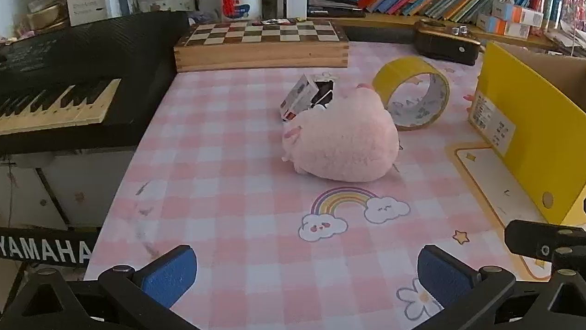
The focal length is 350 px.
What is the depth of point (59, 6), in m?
0.662
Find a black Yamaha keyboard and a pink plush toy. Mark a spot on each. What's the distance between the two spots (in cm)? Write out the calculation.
Black Yamaha keyboard: at (42, 86), depth ≈ 47.7 cm
Pink plush toy: at (344, 143), depth ≈ 30.0 cm
Difference across the image ≈ 52.4 cm
Depth difference = 47.7 - 30.0 = 17.7 cm
Total distance = √(difference across the image² + depth difference²) = √(52.4² + 17.7²) = 55.3 cm
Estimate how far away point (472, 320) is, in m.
0.067
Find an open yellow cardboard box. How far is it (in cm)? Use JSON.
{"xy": [563, 132], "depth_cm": 26.6}
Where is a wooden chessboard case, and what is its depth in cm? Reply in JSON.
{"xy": [263, 44], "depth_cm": 52.6}
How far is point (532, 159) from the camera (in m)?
0.316
